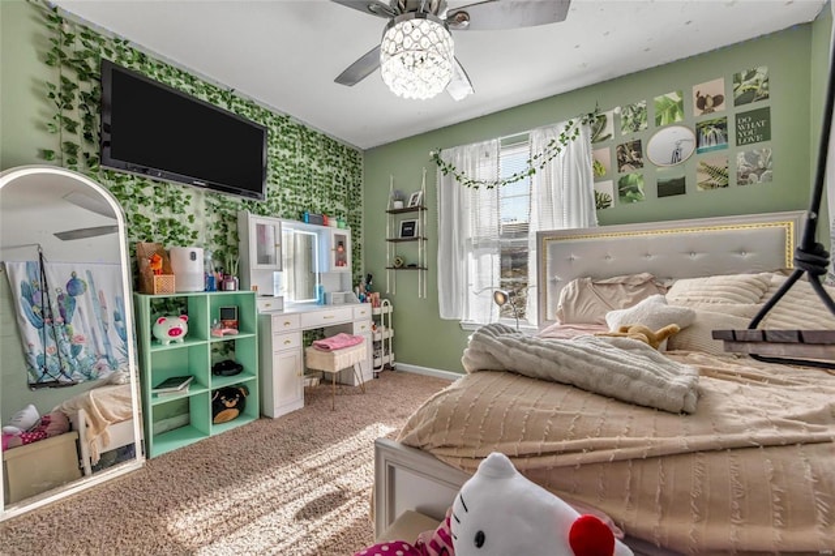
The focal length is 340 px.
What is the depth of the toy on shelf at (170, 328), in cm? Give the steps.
Edge pixels: (151, 330), (188, 330)
True size ≈ 23.7 cm
Size in the image = 188 - 151 = 37 px
Distance = focal length * true size / size in the image = 340 * 23.7 / 37 = 217.8 cm
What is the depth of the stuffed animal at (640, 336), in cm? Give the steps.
Edge pixels: (597, 333), (680, 330)
True size ≈ 37.8 cm
Size in the image = sqrt((680 - 597)^2 + (333 - 330)^2) = 83 px
Distance = focal length * true size / size in the image = 340 * 37.8 / 83 = 154.8 cm
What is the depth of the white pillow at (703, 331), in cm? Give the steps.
Edge pixels: (668, 349), (749, 318)
True size ≈ 39.3 cm
Size in the image = sqrt((749 - 668)^2 + (349 - 318)^2) = 87 px
Distance = focal length * true size / size in the image = 340 * 39.3 / 87 = 153.6 cm
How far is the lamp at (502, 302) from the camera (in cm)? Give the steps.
Edge pixels: (493, 292), (520, 325)
True size ≈ 33.8 cm
Size in the image = sqrt((520 - 493)^2 + (325 - 292)^2) = 43 px
Distance = focal length * true size / size in the image = 340 * 33.8 / 43 = 267.3 cm
